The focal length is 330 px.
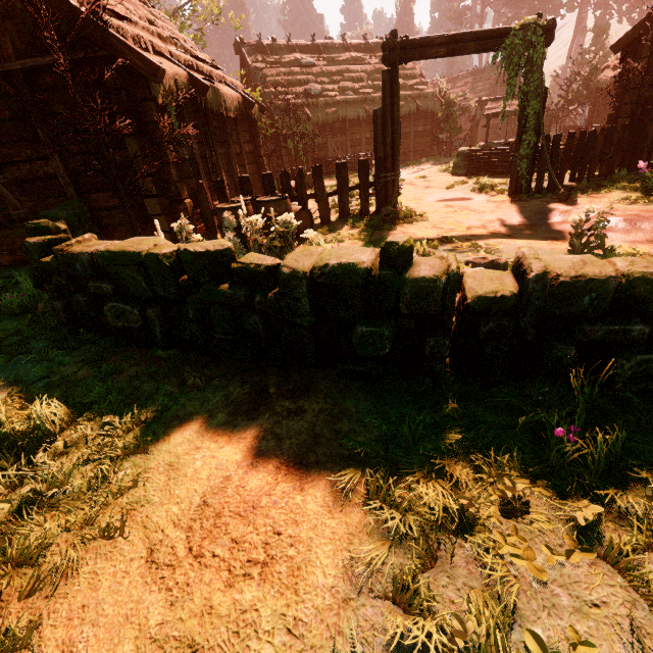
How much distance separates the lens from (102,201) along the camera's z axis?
23.8 ft

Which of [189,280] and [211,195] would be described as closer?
[189,280]

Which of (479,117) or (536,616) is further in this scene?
(479,117)

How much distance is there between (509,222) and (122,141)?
837 cm

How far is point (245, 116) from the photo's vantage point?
1251cm

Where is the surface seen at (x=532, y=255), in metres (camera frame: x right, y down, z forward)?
(1.42, -0.49, 2.25)

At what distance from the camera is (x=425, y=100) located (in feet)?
73.5

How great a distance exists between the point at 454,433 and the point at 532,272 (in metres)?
1.15

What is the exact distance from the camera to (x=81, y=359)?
366 cm

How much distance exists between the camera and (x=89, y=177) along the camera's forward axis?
7.01 m

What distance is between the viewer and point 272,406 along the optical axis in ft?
8.68

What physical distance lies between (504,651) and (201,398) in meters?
2.45

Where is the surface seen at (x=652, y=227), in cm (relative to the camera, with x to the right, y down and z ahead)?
(574, -175, 575)

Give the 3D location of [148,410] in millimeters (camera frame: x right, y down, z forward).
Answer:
(-1448, 685, 2656)

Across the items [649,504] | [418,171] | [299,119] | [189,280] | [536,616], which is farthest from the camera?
[299,119]

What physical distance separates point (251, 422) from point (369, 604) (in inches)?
55.0

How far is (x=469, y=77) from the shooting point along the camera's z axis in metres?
39.7

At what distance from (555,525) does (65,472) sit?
308 cm

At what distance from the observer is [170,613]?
1546 mm

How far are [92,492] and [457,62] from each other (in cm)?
9484

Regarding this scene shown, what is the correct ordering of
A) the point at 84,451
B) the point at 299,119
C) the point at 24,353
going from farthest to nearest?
the point at 299,119
the point at 24,353
the point at 84,451

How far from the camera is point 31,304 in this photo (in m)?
5.12
